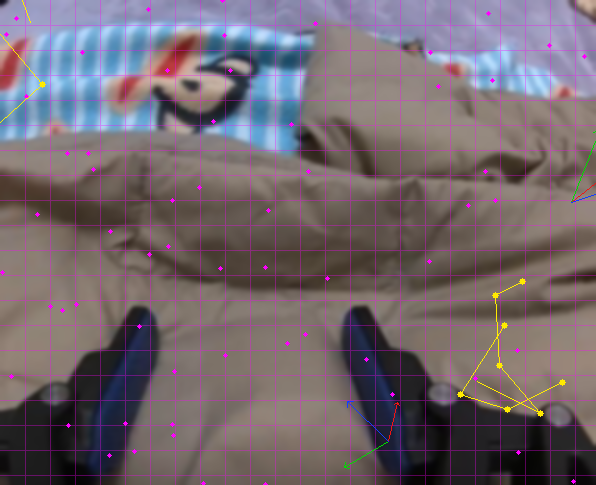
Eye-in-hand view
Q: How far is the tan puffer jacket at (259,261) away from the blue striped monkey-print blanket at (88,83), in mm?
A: Approx. 155 millimetres.
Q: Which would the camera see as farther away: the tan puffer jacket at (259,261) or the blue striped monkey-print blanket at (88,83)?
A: The blue striped monkey-print blanket.
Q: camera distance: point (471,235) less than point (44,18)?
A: Yes.
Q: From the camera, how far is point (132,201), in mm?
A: Approx. 117 millimetres.
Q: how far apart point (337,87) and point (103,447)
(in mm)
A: Approx. 140 millimetres.
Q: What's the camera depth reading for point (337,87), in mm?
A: Approx. 148 millimetres.
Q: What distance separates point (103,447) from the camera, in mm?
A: Approx. 61 millimetres.
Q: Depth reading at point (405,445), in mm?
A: Approx. 66 millimetres.
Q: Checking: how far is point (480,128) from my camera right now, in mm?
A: Approx. 145 millimetres.
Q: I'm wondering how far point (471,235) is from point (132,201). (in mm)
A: Approx. 104 millimetres.
